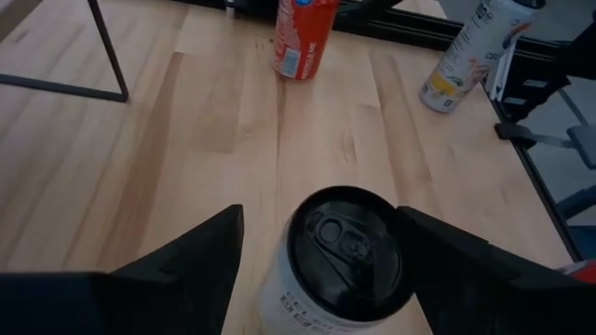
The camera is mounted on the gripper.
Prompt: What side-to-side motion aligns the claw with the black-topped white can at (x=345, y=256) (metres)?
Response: right by 0.007

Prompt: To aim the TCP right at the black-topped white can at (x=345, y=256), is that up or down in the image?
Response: down

